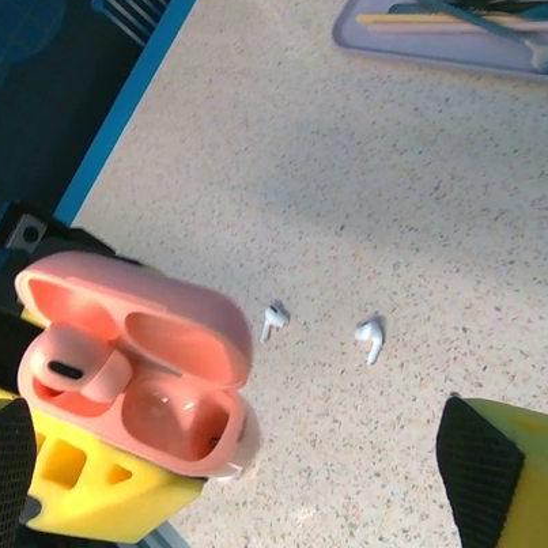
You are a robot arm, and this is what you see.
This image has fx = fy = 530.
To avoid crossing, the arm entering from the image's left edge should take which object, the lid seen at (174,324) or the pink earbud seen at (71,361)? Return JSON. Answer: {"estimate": "the pink earbud"}
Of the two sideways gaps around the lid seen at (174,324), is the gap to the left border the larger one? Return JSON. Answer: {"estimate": "no"}
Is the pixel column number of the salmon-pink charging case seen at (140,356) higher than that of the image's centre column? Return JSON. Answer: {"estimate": "no"}
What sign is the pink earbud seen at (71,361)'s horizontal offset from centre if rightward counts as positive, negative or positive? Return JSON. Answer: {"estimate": "negative"}
